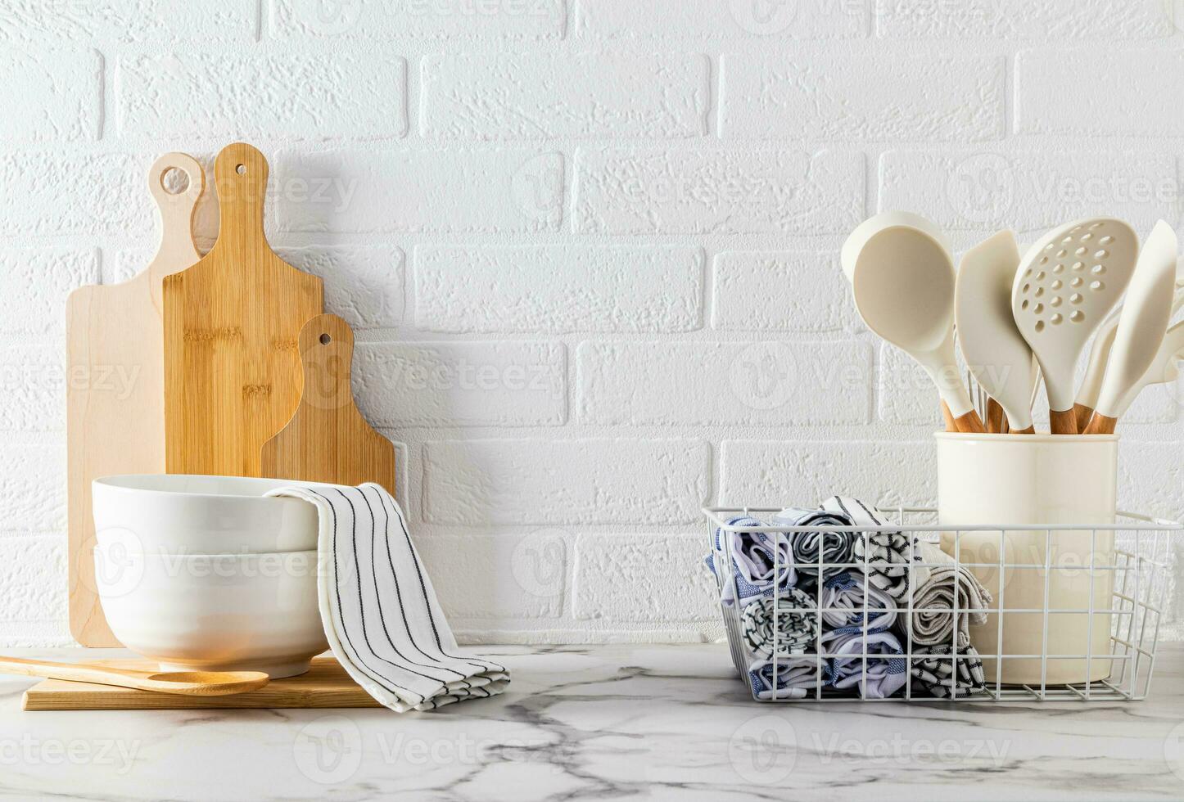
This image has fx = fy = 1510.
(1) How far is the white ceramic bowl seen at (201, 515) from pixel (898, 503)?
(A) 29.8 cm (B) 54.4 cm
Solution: (B)
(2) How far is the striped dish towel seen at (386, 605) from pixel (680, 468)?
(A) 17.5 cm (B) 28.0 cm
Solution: (B)
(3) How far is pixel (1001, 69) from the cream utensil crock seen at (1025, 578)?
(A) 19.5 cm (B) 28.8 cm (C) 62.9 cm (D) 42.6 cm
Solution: (D)
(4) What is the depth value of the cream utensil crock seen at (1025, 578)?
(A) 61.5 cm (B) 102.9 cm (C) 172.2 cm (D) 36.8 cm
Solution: (B)
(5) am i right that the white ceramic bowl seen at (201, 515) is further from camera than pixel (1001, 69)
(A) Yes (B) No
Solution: (B)
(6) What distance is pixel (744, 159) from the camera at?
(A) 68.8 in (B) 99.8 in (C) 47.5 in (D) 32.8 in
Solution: (C)
